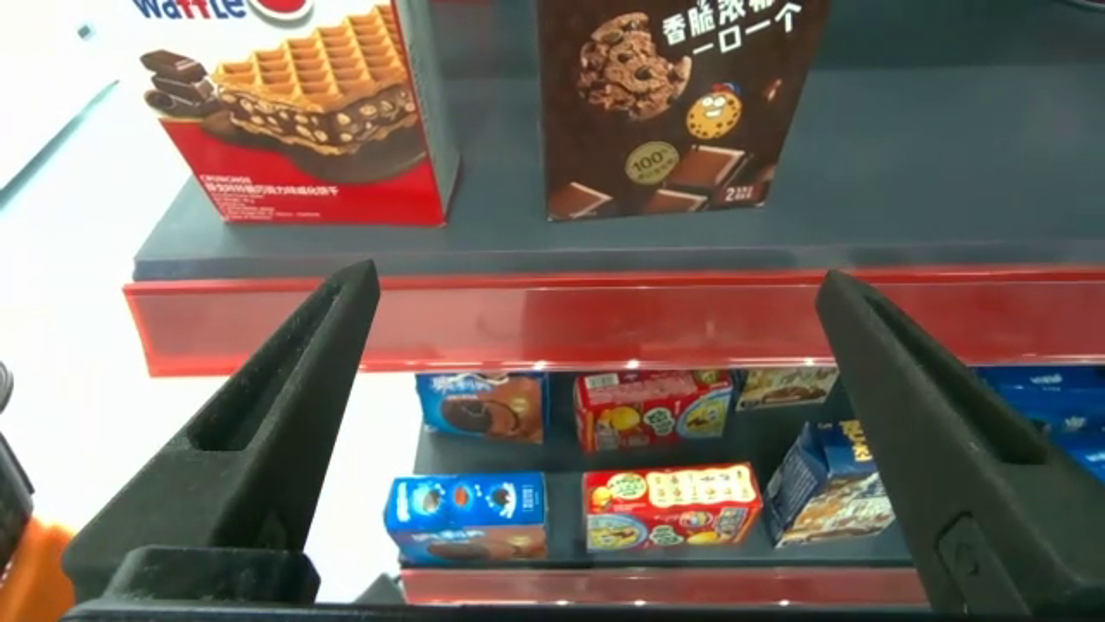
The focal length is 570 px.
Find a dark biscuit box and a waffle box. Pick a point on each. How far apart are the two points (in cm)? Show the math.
Dark biscuit box: at (681, 104), depth ≈ 17.5 cm
Waffle box: at (296, 104), depth ≈ 18.3 cm
Offset across the image ≈ 12.3 cm
Depth offset = 18.3 - 17.5 = 0.8 cm
Straight-line distance = √(offset across the image² + depth offset²) = √(12.3² + 0.8²) = 12.3 cm
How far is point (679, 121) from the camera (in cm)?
18.0
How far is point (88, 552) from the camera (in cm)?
6.4
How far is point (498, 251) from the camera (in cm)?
21.1
